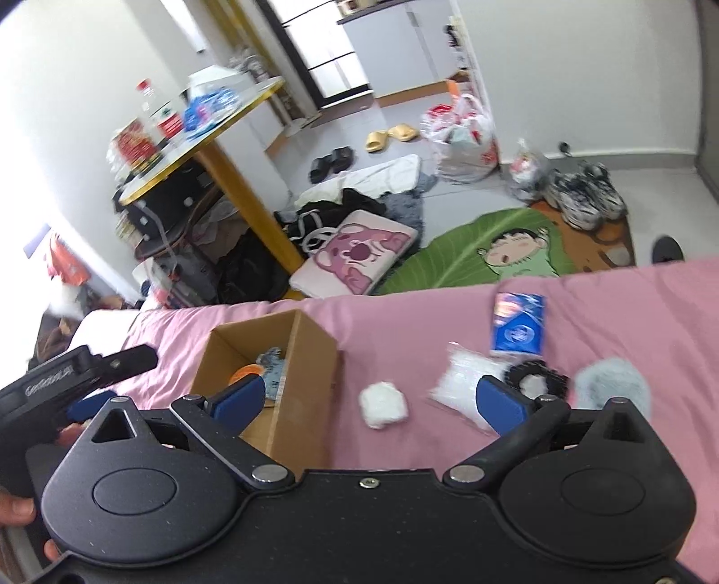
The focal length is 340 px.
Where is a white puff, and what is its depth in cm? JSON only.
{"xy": [383, 404], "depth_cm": 31.1}
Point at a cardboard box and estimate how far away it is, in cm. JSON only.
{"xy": [310, 360], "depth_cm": 32.8}
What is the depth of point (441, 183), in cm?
126.5
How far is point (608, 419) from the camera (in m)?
0.07
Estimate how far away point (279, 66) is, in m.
2.29
